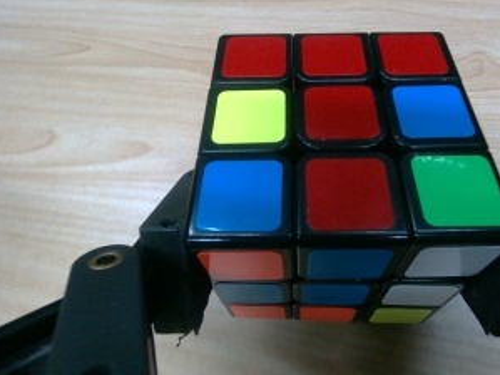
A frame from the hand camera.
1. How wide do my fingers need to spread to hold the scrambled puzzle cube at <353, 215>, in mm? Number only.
52
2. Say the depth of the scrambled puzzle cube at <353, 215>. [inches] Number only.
2.3
